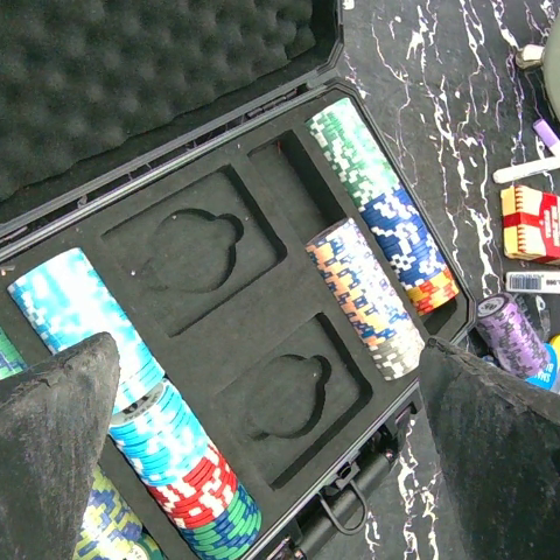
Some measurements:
Input: State the distance between the gripper fingertips and the case. Roughly is fine.
Output: 17 cm
Input: how far to the white marker at (505, 175) from the fingertips
Roughly is fine.
Output: 43 cm
